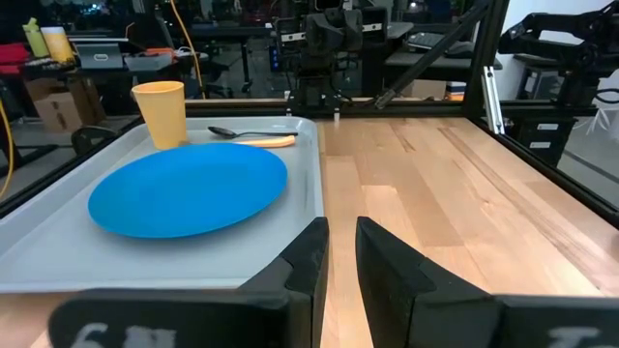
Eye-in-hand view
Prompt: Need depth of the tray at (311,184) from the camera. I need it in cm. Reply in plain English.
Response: Roughly 42.4 cm.

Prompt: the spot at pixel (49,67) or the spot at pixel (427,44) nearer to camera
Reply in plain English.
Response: The spot at pixel (427,44).

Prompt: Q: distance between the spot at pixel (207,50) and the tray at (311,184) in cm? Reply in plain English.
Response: About 324.7 cm.

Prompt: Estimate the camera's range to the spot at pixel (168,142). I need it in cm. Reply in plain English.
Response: Approximately 55.2 cm.

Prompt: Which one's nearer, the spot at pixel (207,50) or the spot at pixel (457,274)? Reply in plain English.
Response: The spot at pixel (457,274) is in front.

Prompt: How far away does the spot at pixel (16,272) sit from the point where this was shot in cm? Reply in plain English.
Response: Depth: 30.0 cm.

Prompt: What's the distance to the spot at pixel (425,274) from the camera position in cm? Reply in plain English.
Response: It's roughly 6.5 cm from the lens.

